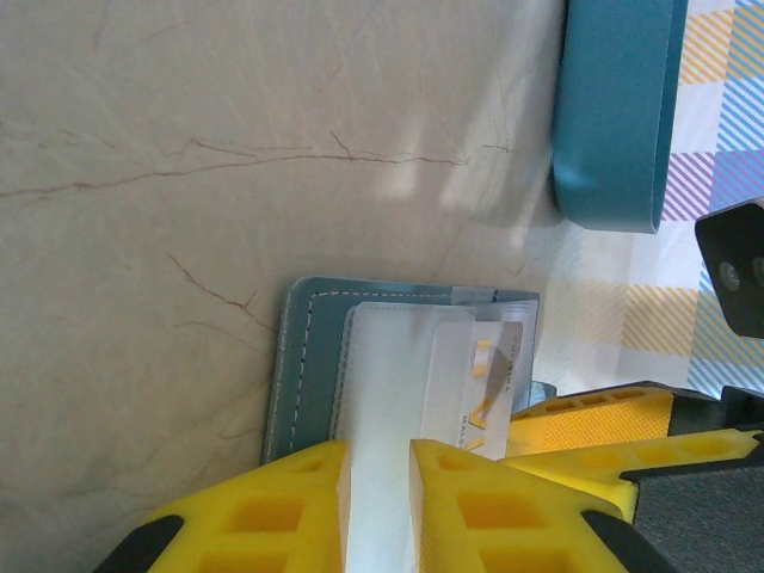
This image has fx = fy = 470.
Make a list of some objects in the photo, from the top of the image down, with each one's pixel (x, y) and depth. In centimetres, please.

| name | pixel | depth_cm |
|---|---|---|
| teal case | [617, 81] | 19.5 |
| checkered cloth | [629, 308] | 64.2 |
| teal case | [314, 312] | 8.6 |

